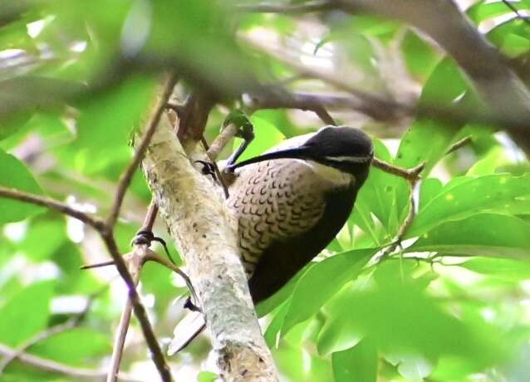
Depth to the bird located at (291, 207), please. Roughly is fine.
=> The depth is 81cm.
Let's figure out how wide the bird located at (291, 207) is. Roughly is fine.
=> 7cm
